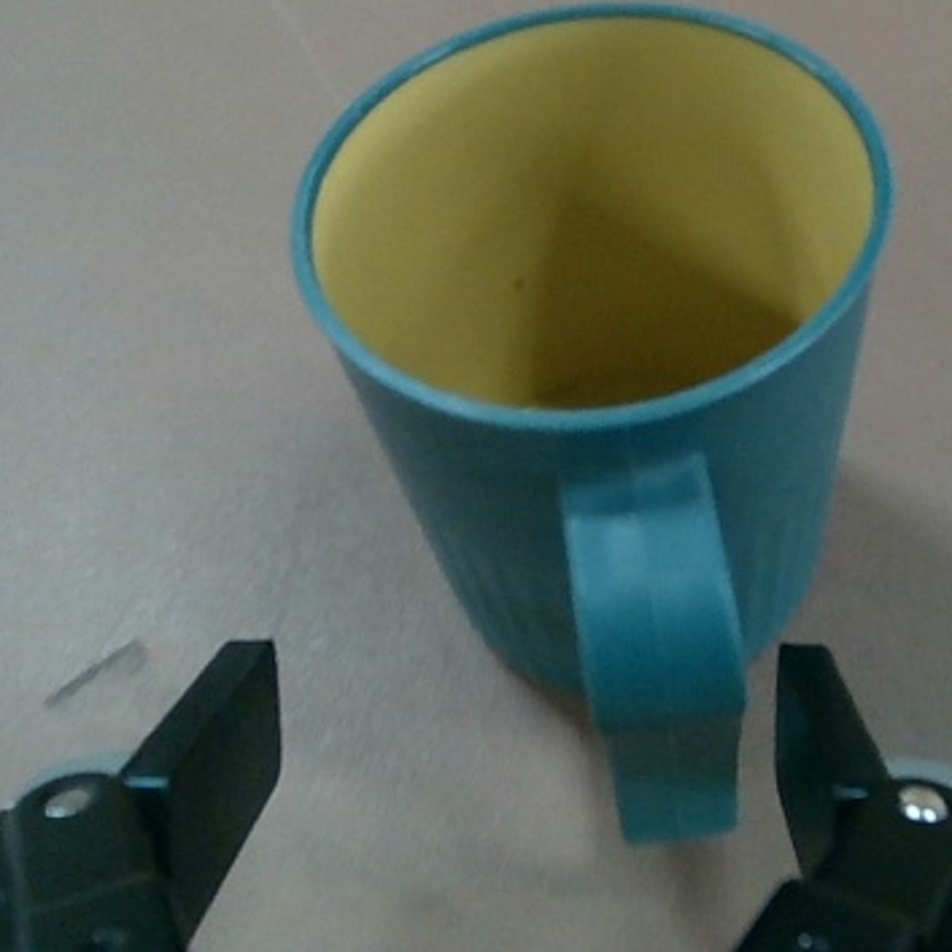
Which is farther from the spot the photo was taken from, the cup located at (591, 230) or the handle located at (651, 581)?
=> cup
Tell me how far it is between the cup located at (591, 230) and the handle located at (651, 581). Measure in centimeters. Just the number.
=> 10.1
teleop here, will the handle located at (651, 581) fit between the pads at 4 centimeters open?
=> Yes
